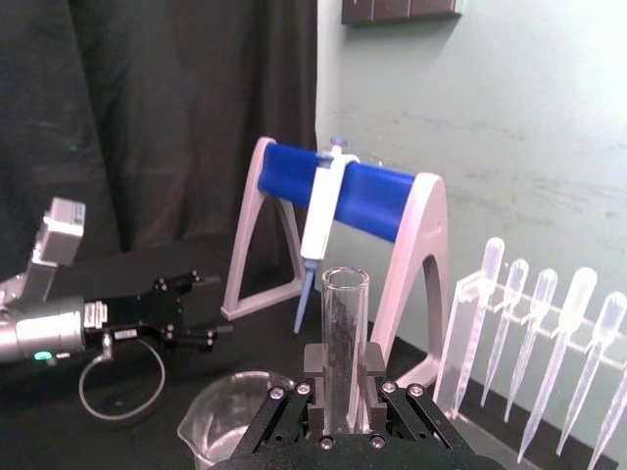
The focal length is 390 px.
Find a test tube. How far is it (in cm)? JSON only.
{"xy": [340, 296], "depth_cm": 13.6}
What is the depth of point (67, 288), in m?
0.68
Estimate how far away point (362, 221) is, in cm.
41.7
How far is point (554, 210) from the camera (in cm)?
64.6
